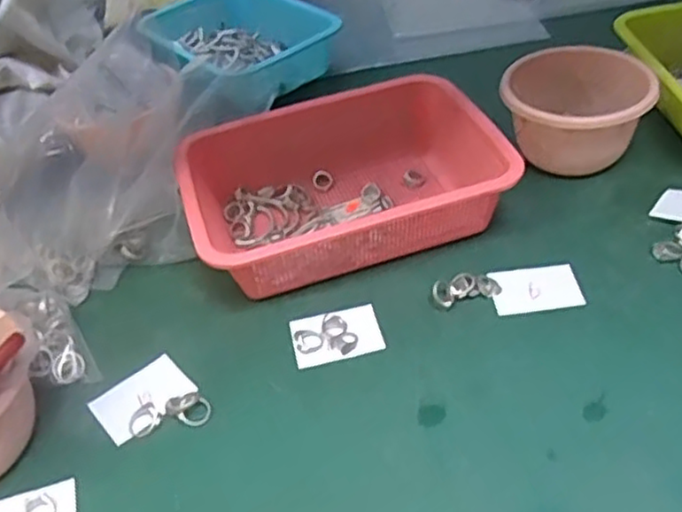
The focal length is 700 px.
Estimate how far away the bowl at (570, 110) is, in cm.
73.6
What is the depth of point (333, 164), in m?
0.673
